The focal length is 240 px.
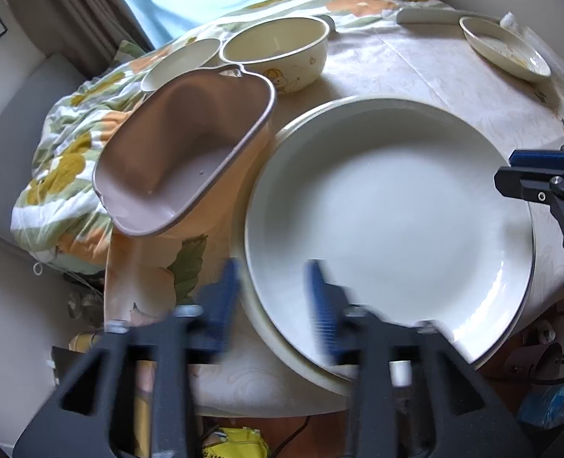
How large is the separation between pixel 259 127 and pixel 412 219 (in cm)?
11.3

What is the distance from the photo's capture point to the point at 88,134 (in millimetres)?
563

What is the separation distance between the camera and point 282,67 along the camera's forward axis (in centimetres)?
18.9

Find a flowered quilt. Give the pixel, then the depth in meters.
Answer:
(72,159), 0.511 meters

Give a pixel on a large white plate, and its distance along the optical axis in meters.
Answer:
(389, 215), 0.145 meters

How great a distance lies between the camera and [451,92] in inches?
7.71

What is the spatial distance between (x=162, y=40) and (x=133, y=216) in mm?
1626

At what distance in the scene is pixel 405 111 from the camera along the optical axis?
0.471ft

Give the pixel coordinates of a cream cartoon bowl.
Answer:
(278,50)

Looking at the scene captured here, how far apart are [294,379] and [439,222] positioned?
0.14 meters

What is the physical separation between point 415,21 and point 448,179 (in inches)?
13.28

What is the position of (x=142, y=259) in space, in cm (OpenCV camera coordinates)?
(-13.0, 3.1, 20.3)

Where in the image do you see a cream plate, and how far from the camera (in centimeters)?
(298, 365), 9.8 centimeters

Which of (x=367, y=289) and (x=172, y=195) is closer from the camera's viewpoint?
(x=367, y=289)

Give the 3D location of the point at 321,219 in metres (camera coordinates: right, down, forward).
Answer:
(0.025, -0.006, 0.151)

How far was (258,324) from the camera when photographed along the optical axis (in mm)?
113

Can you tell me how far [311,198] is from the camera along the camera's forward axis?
15.3 cm

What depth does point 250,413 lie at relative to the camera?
13.5 cm

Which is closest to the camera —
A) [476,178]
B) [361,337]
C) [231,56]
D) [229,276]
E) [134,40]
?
[361,337]

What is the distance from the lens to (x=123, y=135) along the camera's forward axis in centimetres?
19.5

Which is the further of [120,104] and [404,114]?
[120,104]

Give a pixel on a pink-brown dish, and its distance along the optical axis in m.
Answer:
[183,151], 0.242 m
